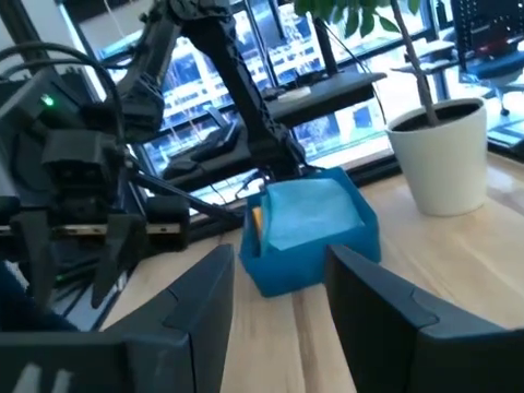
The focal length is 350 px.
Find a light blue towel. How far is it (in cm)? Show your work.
Location: (310, 212)
Edges: (264, 221), (348, 195)
Apparent span = sqrt((348 - 264)^2 + (221 - 195)^2) = 88 px
True span: about 14.1 cm
Depth = focal length * true span / apparent span = 350 * 14.1 / 88 = 56.1 cm
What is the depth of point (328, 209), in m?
0.545
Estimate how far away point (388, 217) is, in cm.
56.4
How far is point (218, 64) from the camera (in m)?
0.598
